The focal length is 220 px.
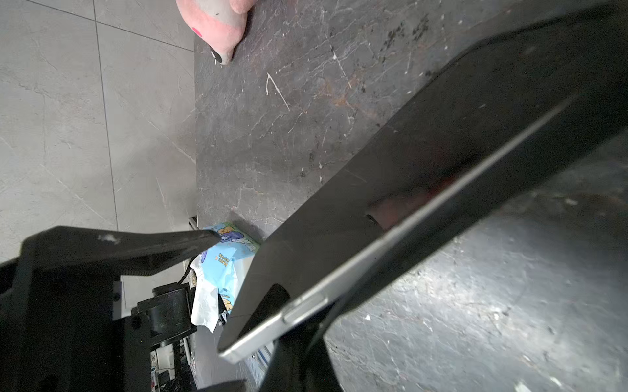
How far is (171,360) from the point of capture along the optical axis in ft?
3.32

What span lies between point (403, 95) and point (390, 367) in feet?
0.66

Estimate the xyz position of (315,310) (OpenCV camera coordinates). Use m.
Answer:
(0.000, 0.037, 0.076)

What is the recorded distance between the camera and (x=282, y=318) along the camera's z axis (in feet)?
0.24

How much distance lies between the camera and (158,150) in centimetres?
57.0

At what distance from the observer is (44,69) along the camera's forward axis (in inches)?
16.26

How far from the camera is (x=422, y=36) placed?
14.9 centimetres

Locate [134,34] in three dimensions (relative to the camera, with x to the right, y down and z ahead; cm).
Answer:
(-41.8, -35.1, 49.0)

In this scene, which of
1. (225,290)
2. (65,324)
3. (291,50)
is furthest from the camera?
(225,290)

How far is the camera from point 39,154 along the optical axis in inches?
16.95

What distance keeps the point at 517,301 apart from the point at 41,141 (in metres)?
0.76

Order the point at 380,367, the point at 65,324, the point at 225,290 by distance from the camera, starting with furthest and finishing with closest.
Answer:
the point at 225,290
the point at 380,367
the point at 65,324

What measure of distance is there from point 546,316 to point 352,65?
0.20 m

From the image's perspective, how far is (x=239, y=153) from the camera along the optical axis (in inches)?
14.34

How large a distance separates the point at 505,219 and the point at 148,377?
0.766ft

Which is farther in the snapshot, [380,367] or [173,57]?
[173,57]

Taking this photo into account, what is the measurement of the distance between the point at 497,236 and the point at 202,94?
55.7 centimetres

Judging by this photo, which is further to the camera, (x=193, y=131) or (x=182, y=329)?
(x=193, y=131)

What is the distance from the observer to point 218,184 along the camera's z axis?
450 millimetres

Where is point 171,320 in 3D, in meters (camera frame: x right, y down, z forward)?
(-0.245, 0.199, 0.364)

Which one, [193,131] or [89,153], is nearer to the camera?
[89,153]

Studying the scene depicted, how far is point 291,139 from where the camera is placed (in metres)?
0.26

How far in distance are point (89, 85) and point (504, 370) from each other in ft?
2.49
